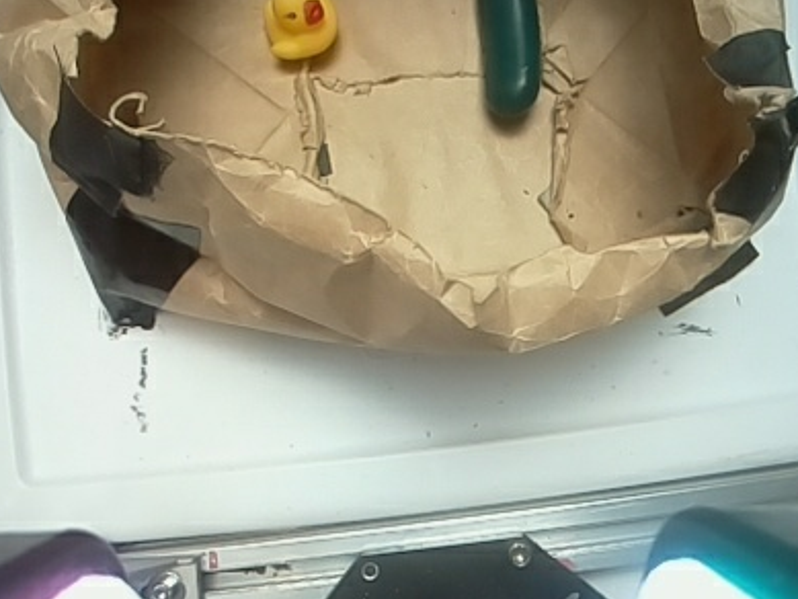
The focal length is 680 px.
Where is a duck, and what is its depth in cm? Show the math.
Position in the image: (302, 19)
Opposite edges: (265, 21), (337, 21)
Size in pixels = 337 - 265 = 72 px
Physical size ≈ 3.2 cm
Distance from the camera = focal length * physical size / size in pixels = 680 * 3.2 / 72 = 30.2 cm
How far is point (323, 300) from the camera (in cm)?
20.1
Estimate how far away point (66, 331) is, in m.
0.300
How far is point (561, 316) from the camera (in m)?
0.180
